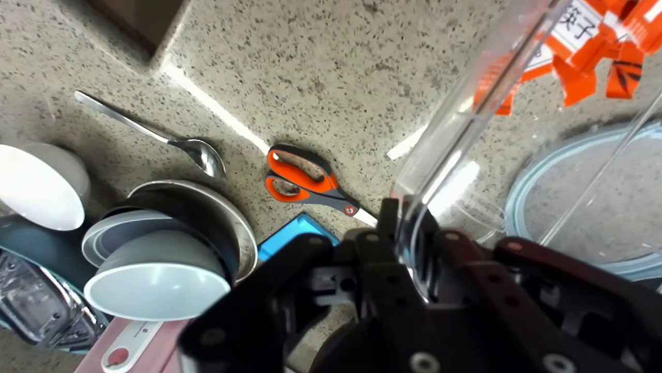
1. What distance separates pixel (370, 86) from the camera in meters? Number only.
0.338
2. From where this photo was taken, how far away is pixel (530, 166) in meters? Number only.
0.346
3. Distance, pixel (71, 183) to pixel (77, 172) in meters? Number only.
0.024
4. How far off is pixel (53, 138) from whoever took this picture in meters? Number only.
0.467
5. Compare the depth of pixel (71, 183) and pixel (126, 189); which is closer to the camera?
pixel (71, 183)
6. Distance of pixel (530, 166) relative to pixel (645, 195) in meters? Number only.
0.103
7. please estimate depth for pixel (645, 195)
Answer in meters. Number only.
0.340
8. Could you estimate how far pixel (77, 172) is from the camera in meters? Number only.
0.446
